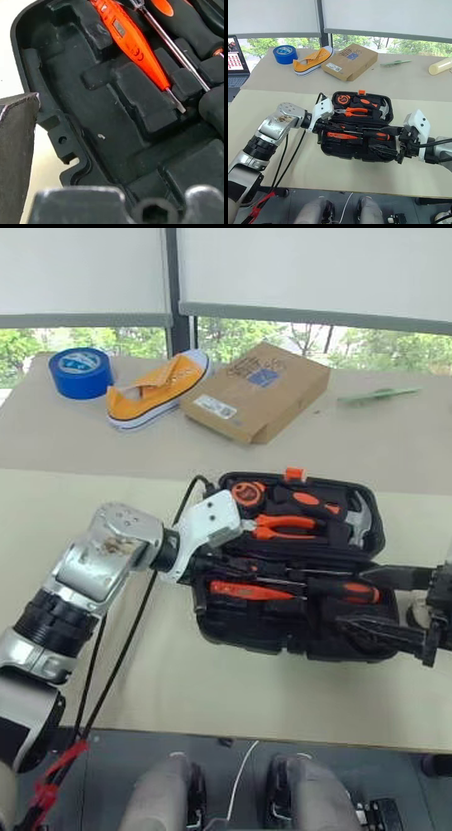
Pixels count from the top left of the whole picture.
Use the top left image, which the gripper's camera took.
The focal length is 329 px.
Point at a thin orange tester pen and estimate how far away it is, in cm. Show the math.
Position in the image: (130, 37)
Edge pixels: (129, 59), (148, 44)
Size in pixels = sqrt((148 - 129)^2 + (59 - 44)^2) = 24 px
True size ≈ 1.6 cm
Depth = focal length * true size / size in pixels = 329 * 1.6 / 24 = 21.9 cm
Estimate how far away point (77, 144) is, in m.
0.179
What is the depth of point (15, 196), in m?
0.076
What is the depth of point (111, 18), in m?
0.226
